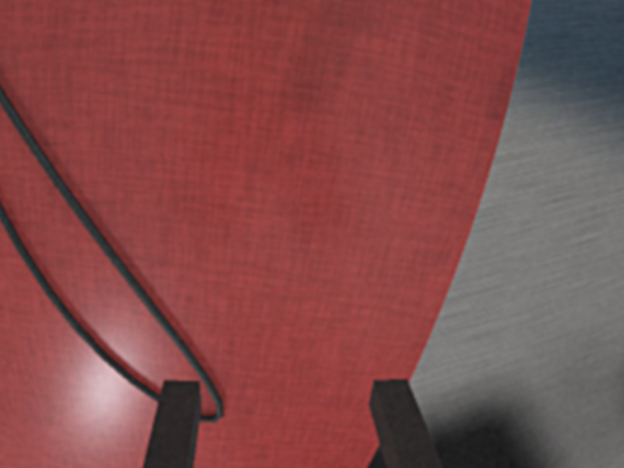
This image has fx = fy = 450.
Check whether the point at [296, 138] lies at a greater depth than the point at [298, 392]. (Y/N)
N.
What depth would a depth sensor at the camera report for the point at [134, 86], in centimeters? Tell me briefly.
Somewhere near 13 cm.
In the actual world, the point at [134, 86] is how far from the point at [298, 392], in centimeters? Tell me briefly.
It comes to 15 cm.
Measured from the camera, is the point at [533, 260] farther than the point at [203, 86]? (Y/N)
Y.
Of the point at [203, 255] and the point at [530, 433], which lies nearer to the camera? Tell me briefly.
Looks like the point at [203, 255].
